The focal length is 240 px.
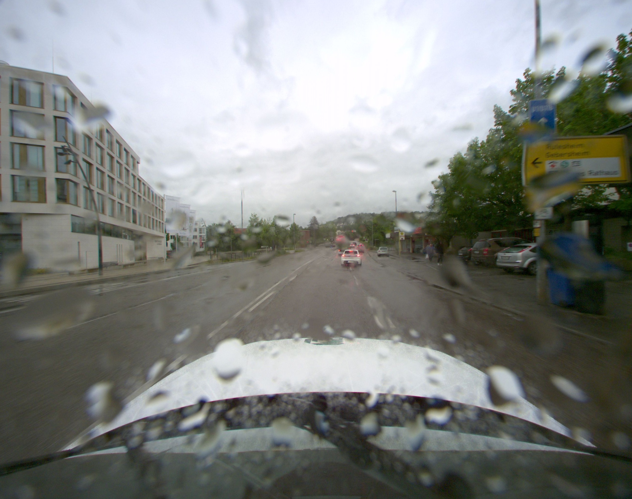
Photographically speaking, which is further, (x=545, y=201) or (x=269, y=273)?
(x=269, y=273)

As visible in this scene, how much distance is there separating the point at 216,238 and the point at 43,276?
52786 millimetres

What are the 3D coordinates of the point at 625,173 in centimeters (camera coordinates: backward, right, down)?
(-573, 739, -178)

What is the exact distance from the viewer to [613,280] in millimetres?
8610

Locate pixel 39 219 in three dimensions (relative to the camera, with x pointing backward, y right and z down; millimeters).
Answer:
(-24842, -29489, -3001)

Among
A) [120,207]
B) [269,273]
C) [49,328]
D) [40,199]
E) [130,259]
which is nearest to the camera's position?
[49,328]

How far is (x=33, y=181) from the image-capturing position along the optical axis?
81.0 feet

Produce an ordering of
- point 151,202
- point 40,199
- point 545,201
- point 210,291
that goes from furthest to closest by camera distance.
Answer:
point 151,202 → point 40,199 → point 210,291 → point 545,201

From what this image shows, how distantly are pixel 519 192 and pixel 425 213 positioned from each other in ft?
76.7

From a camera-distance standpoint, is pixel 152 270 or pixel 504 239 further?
pixel 152 270

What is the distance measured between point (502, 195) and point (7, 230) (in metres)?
41.6

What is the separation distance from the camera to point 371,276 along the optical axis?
12.9 m

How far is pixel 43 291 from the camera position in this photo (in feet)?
31.7

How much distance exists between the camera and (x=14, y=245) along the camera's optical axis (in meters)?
24.6

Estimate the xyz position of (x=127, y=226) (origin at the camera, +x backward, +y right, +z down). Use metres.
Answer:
(-41.21, -33.57, -3.67)

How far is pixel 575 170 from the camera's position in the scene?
5.86 meters

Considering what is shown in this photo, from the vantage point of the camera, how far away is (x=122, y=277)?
13.5 metres

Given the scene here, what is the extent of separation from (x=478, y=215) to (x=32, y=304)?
27.2 m

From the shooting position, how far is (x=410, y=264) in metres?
19.3

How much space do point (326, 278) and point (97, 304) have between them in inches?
334

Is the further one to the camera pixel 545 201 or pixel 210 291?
pixel 210 291

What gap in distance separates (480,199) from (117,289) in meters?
30.3

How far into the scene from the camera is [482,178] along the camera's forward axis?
659 centimetres
